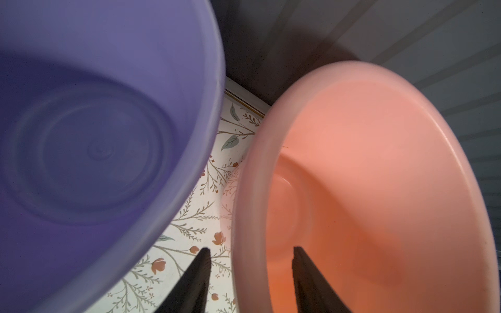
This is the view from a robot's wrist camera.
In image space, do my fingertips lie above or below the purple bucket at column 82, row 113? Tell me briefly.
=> The fingertips appear below the purple bucket at column 82, row 113 in the image.
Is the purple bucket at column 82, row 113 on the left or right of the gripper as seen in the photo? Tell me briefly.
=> Looks like left.
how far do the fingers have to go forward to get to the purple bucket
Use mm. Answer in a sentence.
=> The purple bucket is 141 mm ahead.
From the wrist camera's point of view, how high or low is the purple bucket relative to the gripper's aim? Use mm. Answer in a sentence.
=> Moving 38 mm up aligns it.
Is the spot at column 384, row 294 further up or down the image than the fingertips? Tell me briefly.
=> The spot at column 384, row 294 is further down in the image.
